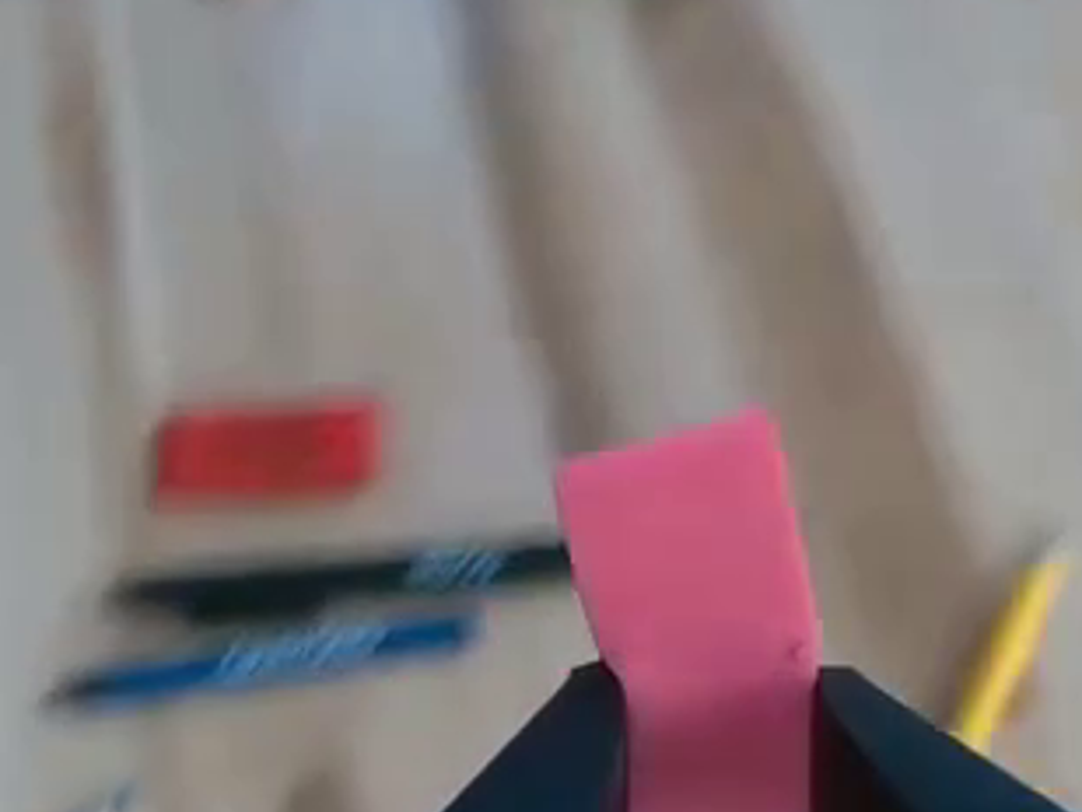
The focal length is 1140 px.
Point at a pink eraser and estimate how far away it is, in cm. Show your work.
Pixel: (684, 649)
Opposite edges: (621, 685), (821, 649)
Apparent span = √((821 - 621)² + (685 - 649)²) = 203 px
Actual span ≈ 1.7 cm
Distance from the camera = focal length × actual span / apparent span = 1140 × 1.7 / 203 = 9.5 cm
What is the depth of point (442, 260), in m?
0.28
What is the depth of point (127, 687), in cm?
23.6
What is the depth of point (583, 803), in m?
0.08
